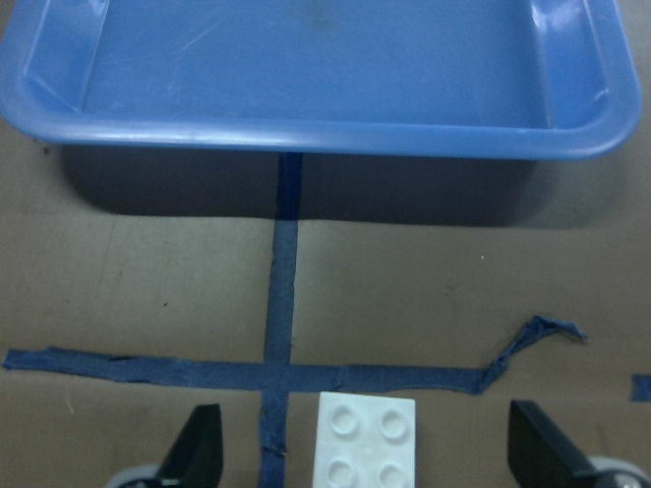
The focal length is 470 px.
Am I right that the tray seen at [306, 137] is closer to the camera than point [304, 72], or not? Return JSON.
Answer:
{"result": true}
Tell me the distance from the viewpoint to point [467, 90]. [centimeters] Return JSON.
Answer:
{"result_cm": 22.9}
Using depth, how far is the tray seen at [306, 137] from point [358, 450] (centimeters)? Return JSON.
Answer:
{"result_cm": 11.0}
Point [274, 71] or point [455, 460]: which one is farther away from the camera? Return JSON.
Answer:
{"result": "point [274, 71]"}
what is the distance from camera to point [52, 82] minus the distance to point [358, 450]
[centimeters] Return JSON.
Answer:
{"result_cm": 5.3}
